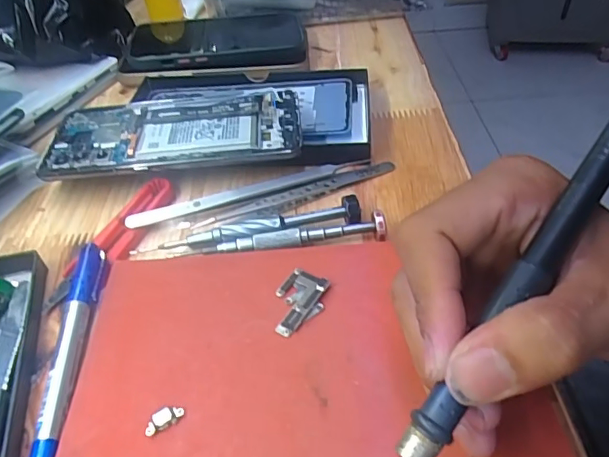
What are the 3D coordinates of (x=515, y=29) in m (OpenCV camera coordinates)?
(0.650, -0.611, 1.549)

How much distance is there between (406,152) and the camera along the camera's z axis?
13.15 inches

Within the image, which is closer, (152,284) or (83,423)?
(83,423)

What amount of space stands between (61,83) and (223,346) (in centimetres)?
28.0

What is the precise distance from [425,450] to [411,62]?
0.34m

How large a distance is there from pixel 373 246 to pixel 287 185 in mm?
72

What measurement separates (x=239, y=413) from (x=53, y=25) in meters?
0.34

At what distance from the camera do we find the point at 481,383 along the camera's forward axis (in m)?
0.14

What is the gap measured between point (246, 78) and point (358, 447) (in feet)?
0.97

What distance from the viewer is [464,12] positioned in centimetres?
172.4

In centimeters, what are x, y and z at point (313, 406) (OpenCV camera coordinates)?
(0.4, 7.3, 20.6)

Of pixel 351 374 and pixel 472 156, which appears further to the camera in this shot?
pixel 472 156

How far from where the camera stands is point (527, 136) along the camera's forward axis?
5.514 feet

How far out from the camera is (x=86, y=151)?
0.31m

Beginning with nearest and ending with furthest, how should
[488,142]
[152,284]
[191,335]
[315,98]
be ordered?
[191,335]
[152,284]
[315,98]
[488,142]

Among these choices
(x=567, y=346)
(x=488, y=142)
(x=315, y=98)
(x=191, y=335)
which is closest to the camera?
(x=567, y=346)

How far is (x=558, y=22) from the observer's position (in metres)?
1.52

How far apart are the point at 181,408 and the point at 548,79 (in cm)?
172.3

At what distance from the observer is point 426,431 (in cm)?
15.1

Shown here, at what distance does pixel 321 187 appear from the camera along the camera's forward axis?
0.31m

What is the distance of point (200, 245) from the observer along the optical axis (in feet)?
0.92

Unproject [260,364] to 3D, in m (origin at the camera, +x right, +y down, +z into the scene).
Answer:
(-0.020, 0.060, 0.221)

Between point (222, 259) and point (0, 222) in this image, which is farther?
point (0, 222)
